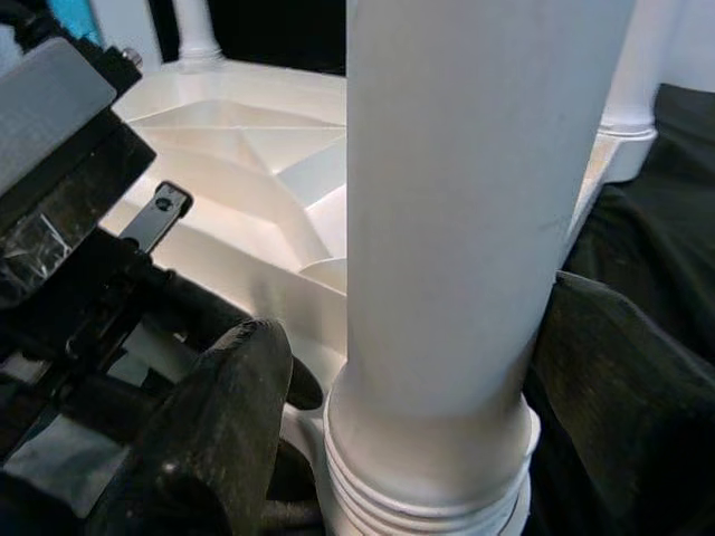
Operator: Could you tell me how far apart the spot at (111, 126) and the spot at (688, 294) really are (centimetres)?
Robot: 31.5
Operator: Taking depth into account, what's the distance between the spot at (501, 344) and the spot at (82, 162) (centimetres)?
Robot: 7.7
Operator: which of the spot at (73, 325) and the spot at (82, 162) does the camera see from farther away
Robot: spot at (73, 325)
